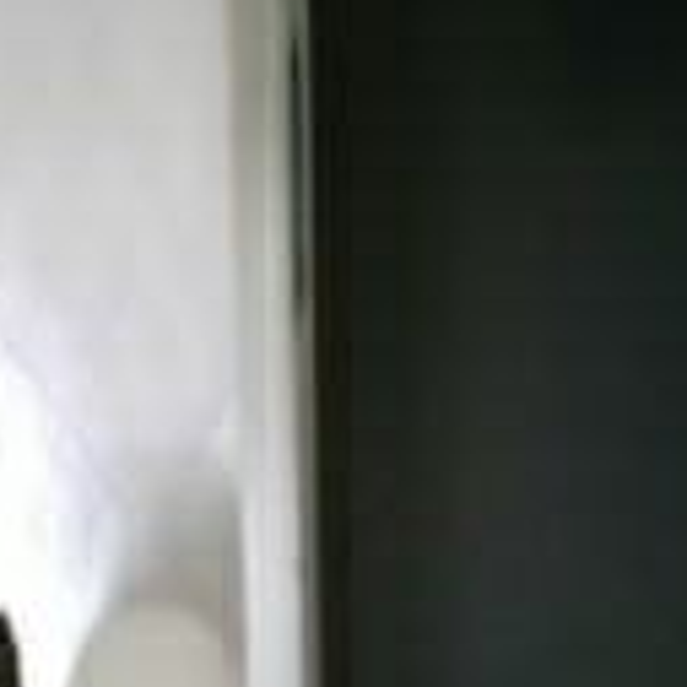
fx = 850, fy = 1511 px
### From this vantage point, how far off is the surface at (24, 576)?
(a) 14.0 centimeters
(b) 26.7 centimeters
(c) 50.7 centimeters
a

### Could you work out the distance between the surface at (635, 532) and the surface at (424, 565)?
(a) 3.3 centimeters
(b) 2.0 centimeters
a

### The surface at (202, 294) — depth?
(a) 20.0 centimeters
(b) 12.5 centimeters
b

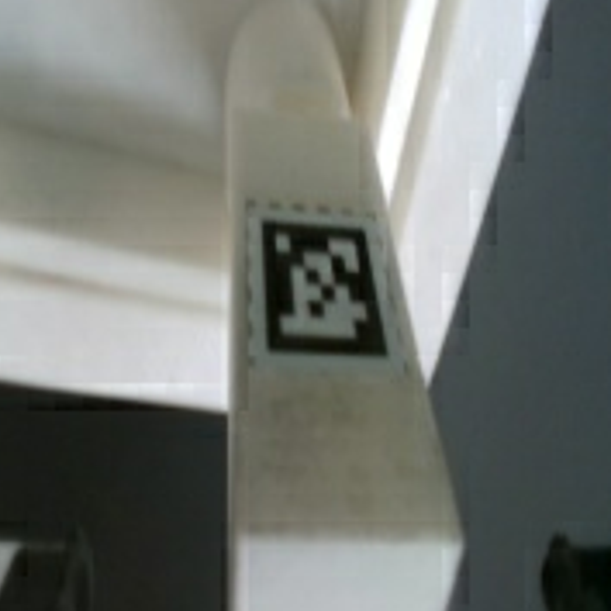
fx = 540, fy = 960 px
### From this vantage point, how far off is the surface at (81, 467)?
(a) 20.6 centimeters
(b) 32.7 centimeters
a

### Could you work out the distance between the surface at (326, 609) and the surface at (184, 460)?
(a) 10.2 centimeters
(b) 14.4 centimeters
b

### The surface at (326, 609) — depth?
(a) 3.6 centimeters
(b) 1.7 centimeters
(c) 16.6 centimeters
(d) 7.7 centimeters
d

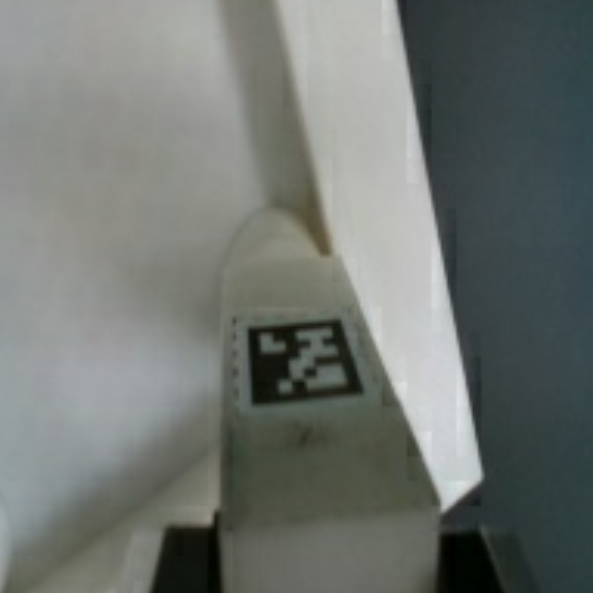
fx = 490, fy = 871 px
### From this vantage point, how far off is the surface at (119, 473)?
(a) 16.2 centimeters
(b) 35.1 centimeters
a

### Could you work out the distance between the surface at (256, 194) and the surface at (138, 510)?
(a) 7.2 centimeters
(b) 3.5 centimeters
a

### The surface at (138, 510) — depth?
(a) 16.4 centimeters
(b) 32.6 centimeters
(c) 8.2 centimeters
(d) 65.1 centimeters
a

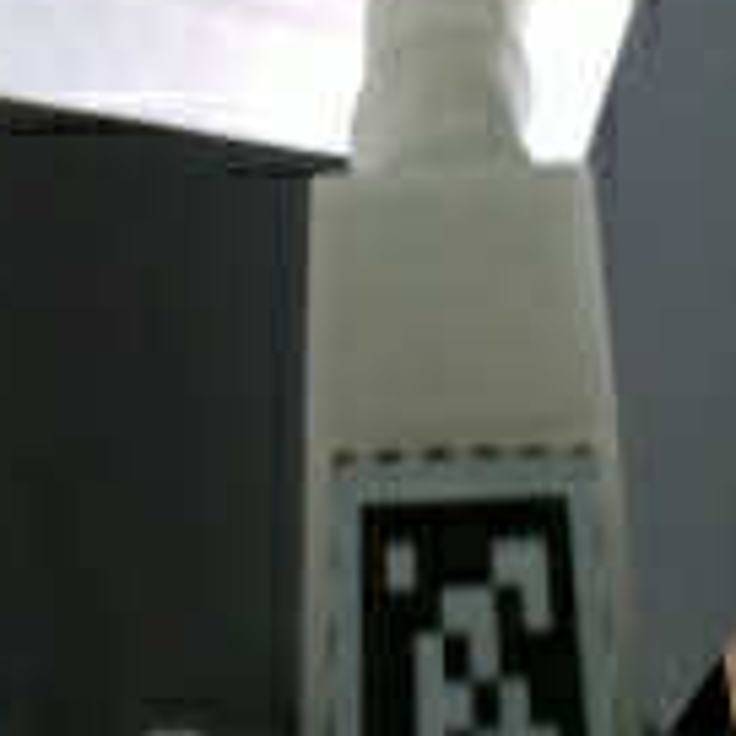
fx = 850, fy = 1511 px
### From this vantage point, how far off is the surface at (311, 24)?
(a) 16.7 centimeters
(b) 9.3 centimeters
a

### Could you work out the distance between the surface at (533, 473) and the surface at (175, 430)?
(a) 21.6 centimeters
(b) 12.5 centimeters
a

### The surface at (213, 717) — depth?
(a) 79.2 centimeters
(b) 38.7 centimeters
b

